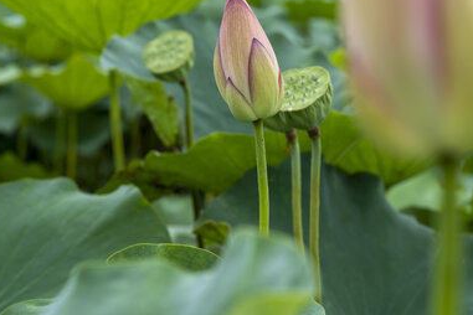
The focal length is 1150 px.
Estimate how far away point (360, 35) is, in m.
0.688
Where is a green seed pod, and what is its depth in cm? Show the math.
Pixel: (303, 99)
Edges: (283, 132), (323, 68)
Apparent span = sqrt((323 - 283)**2 + (132 - 68)**2) = 75 px
Real span ~ 6.9 cm
Depth = focal length * real span / apparent span = 1150 * 6.9 / 75 = 105.8 cm
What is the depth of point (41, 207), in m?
1.280
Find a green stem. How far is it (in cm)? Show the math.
Pixel: (315, 208)
Edges: (314, 128), (317, 301)
Apparent span = sqrt((317 - 314)**2 + (301 - 128)**2) = 173 px
Real span ~ 16.4 cm
Depth = focal length * real span / apparent span = 1150 * 16.4 / 173 = 109.0 cm
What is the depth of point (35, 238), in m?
1.249
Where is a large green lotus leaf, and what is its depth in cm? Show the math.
Pixel: (240, 159)
Edges: (111, 179), (426, 161)
Apparent span = sqrt((426 - 111)**2 + (179 - 161)**2) = 316 px
Real span ~ 36.3 cm
Depth = focal length * real span / apparent span = 1150 * 36.3 / 316 = 132.1 cm
